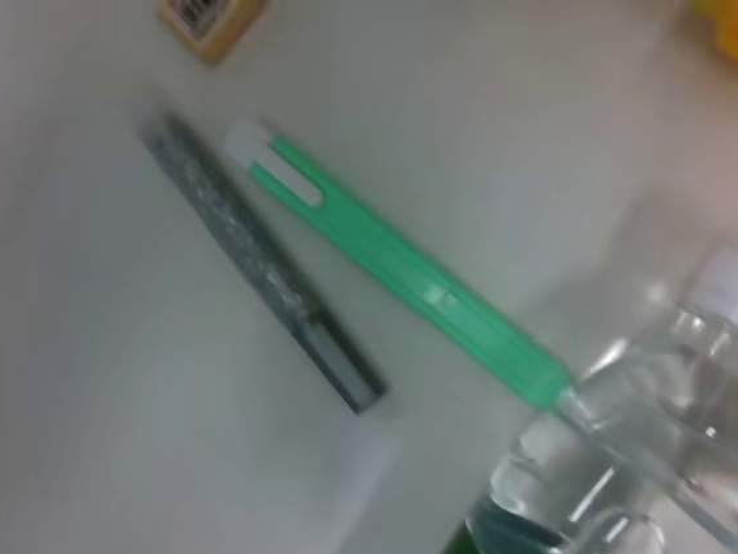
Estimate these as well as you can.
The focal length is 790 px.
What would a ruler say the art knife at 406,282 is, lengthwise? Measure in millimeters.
123 mm
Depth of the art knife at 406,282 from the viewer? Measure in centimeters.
22.8 cm
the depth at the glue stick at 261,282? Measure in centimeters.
23.8 cm
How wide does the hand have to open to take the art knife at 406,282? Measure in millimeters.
15 mm
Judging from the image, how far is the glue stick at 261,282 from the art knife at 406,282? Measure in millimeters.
44 mm
